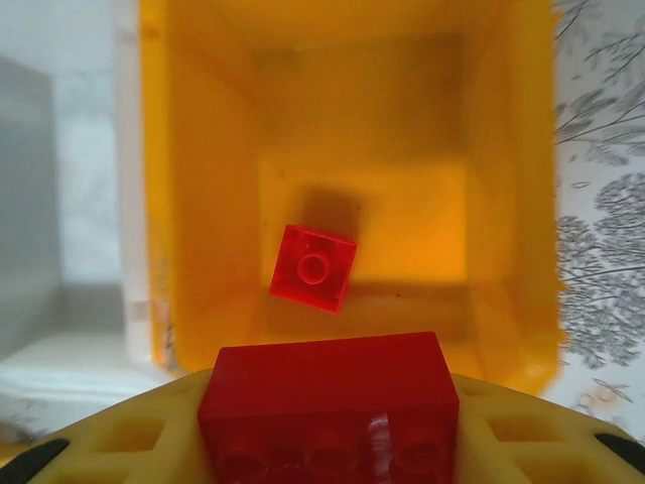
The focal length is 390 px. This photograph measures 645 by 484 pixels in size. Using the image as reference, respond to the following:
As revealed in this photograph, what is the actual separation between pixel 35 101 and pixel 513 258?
0.242m

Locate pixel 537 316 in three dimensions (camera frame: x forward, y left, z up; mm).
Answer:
(106, -57, -20)

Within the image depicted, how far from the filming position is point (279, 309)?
197mm

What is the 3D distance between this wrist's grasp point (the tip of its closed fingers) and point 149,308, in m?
0.069

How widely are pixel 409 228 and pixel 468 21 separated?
0.298 ft

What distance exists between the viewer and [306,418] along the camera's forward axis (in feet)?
0.226

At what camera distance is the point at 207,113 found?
14.7 cm

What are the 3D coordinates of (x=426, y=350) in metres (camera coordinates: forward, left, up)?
(0.081, -0.021, -0.022)

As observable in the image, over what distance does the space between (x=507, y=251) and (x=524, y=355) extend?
0.100 ft

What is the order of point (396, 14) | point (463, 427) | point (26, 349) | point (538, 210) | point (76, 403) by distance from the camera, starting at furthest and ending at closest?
point (76, 403)
point (26, 349)
point (396, 14)
point (538, 210)
point (463, 427)

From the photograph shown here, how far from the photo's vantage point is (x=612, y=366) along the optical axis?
173 mm

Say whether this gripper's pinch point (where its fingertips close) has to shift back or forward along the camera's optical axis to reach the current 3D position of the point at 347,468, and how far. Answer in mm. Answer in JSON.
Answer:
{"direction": "back", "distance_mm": 22}

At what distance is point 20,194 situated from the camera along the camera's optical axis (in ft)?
0.656

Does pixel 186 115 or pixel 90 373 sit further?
pixel 90 373

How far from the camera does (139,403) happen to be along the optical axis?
75mm

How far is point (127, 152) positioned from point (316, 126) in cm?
9.1

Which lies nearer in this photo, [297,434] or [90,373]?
[297,434]

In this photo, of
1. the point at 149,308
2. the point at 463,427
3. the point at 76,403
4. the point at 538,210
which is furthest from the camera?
the point at 76,403

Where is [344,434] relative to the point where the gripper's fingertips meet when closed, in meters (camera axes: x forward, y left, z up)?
(-0.023, -0.002, 0.001)

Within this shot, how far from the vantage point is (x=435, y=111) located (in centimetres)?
17.9

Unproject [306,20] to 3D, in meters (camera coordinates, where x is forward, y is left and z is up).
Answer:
(0.165, 0.008, 0.093)

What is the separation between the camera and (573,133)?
0.562 ft

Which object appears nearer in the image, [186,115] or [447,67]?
[186,115]

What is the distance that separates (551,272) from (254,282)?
127 millimetres

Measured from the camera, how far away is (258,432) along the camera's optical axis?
70mm

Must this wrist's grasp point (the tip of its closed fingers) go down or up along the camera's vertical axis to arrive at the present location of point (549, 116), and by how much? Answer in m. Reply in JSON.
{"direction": "up", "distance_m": 0.069}
